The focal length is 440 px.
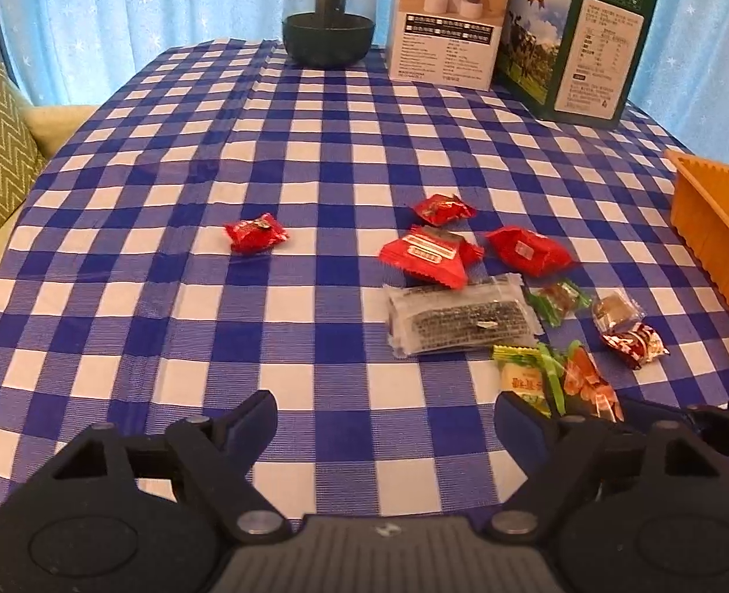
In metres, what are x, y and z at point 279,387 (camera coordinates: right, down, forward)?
(-0.043, 0.046, 0.215)

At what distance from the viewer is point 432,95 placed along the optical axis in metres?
0.472

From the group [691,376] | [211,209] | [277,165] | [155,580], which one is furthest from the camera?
[277,165]

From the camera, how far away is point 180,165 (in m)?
0.335

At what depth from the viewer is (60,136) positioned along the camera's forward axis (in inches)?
33.21

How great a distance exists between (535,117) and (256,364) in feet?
1.450

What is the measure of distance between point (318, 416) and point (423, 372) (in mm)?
61

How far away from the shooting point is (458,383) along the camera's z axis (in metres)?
0.225

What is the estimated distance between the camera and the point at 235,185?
0.324 meters

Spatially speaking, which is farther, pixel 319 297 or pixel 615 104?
pixel 615 104

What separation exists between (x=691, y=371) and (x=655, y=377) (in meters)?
0.039

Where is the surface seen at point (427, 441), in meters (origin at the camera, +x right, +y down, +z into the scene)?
(0.030, 0.070, 0.202)

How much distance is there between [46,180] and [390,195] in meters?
0.320

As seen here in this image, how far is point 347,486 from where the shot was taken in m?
0.184

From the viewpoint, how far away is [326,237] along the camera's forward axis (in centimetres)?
29.2

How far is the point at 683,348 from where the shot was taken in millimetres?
249

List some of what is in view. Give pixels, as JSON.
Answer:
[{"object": "clear packet", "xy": [458, 322]}]

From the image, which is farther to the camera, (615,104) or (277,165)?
(615,104)
